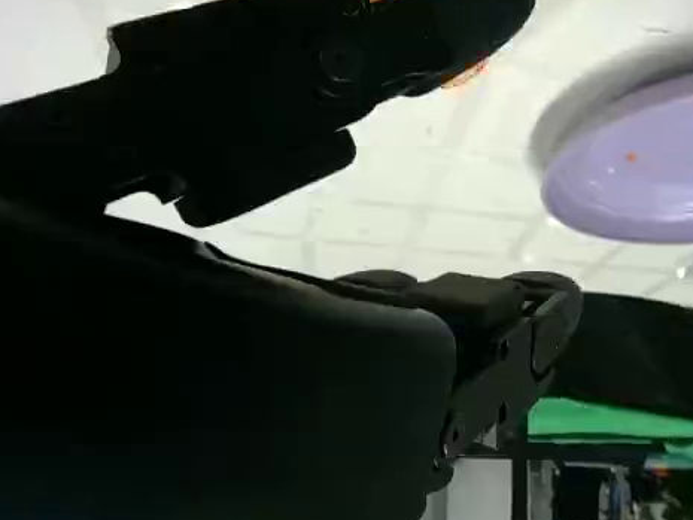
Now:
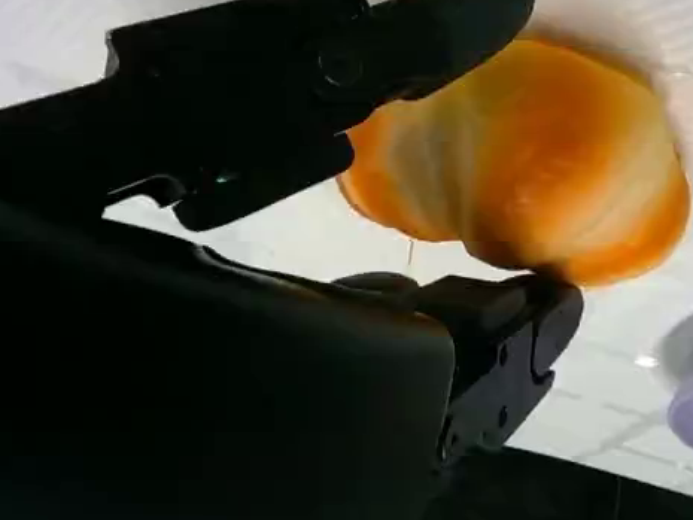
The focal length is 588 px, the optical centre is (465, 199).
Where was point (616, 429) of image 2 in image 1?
[508, 238]
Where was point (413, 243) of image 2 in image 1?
hidden
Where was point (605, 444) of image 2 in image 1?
[503, 256]
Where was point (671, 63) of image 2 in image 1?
out of view
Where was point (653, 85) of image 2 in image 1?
out of view
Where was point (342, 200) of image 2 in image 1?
hidden
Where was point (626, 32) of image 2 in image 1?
out of view
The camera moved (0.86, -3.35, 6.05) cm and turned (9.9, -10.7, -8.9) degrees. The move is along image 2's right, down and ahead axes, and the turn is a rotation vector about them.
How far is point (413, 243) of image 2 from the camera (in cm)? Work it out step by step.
In image 1: hidden, so can't triangulate
Depth by eye: about 26.1 cm
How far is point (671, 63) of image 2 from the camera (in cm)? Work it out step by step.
In image 1: out of view, so can't triangulate
Depth by eye: about 14.6 cm
